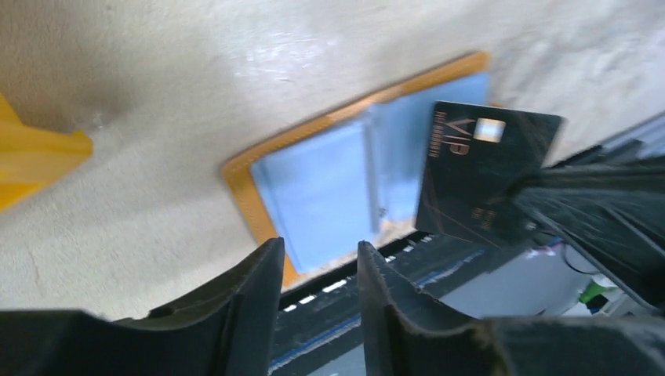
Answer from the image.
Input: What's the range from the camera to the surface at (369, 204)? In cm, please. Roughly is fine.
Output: Close to 21 cm.
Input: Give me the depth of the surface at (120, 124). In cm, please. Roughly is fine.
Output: About 13 cm from the camera.
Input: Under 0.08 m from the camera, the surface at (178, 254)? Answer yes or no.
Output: No.
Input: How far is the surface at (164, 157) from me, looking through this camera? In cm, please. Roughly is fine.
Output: Around 14 cm.
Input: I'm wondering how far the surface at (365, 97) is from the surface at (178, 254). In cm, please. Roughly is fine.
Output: Somewhere around 13 cm.
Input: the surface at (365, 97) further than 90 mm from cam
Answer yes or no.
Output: Yes.
